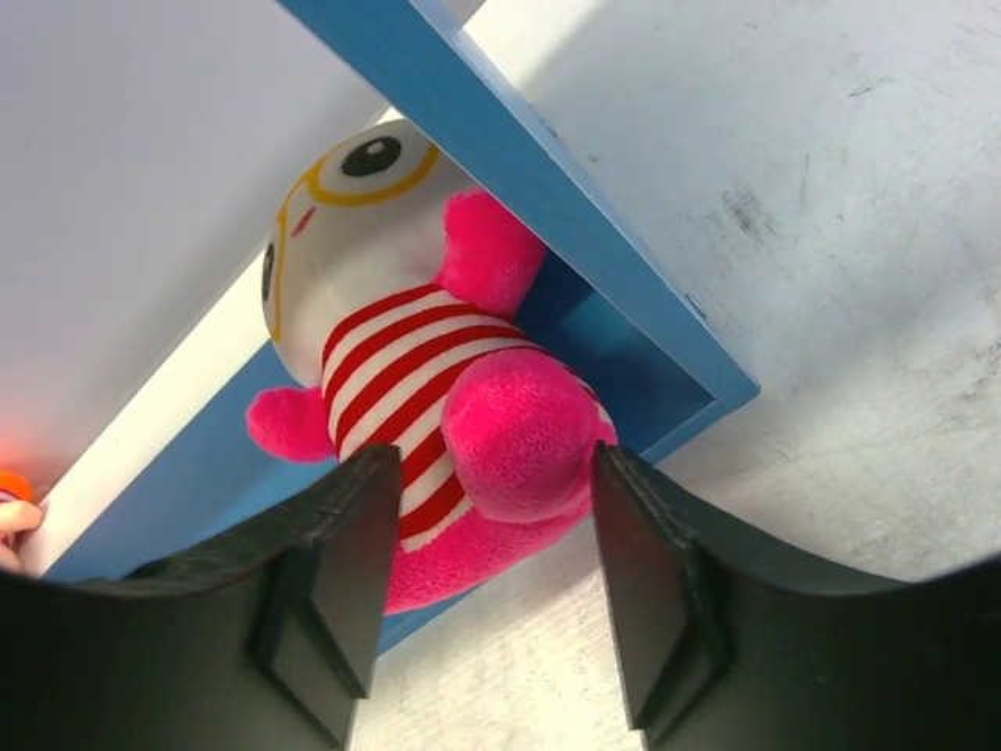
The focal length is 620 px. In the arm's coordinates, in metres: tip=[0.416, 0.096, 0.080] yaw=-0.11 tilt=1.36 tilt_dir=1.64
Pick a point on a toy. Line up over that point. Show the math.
Toy: pixel (391, 301)
Going straight down, the gripper lands at: (485, 451)
Offset right in the picture ≈ -0.036 m
Offset up in the picture ≈ 0.054 m
Picture right, in the arm's axes = (cos(yaw), sin(yaw)) = (cos(-0.11), sin(-0.11)) = (0.994, -0.110)
Picture up, in the arm's axes = (-sin(yaw), cos(yaw)) = (0.110, 0.994)
Move = offset right · picture right + offset up · picture up = -0.036 · (0.994, -0.110) + 0.054 · (0.110, 0.994) = (-0.030, 0.058) m
Target = tip + move = (0.416, 0.096) + (-0.030, 0.058) = (0.386, 0.154) m
Length of the move = √((-0.030)² + 0.058²) = 0.065 m
Lined up before moving (within 0.02 m)? 0.065 ≥ 0.02, so no
